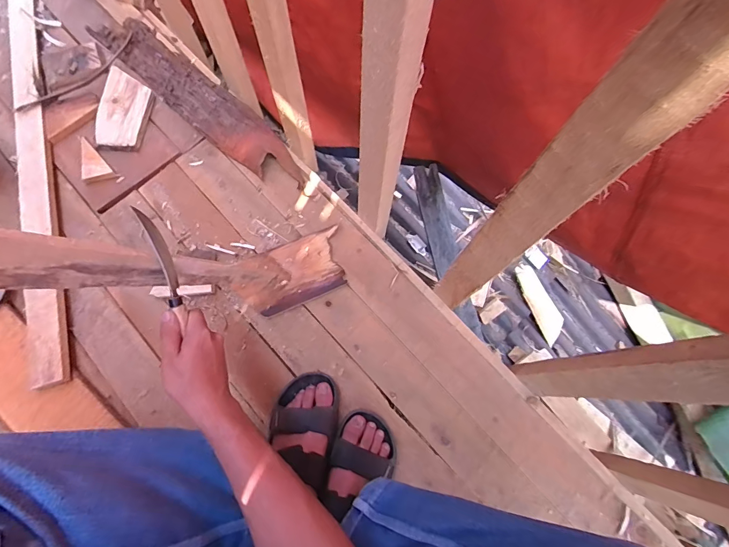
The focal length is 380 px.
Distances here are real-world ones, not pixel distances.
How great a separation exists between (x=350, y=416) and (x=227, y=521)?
0.746 feet

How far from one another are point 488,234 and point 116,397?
645 mm

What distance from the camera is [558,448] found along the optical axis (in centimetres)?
62.3

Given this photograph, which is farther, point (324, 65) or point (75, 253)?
point (324, 65)

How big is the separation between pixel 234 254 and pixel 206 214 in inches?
4.08

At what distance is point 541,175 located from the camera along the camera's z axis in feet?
1.00

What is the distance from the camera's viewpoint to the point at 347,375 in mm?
664

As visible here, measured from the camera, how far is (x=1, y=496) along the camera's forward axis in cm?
28.7

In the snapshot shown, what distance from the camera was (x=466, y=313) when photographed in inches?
46.53

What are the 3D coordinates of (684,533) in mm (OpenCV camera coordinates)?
(1149, 934, 1365)

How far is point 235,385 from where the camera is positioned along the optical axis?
2.154ft

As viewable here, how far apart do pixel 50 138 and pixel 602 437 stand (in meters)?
1.67

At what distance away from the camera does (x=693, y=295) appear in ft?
1.62

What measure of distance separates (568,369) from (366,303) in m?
0.33

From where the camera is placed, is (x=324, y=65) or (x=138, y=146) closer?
(x=138, y=146)

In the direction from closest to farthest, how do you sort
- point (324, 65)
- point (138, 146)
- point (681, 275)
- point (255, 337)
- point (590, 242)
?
point (681, 275)
point (590, 242)
point (255, 337)
point (138, 146)
point (324, 65)

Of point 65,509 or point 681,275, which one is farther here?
point 681,275

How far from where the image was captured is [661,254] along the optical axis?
513mm

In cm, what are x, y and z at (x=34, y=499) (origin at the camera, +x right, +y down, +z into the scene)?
(-26.3, 18.0, 30.3)

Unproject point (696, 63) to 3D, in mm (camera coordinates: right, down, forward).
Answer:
(157, -100, 180)

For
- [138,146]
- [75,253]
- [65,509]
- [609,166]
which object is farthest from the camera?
[138,146]

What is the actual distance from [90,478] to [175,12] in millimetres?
876

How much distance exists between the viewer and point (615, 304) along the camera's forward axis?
1.44 meters
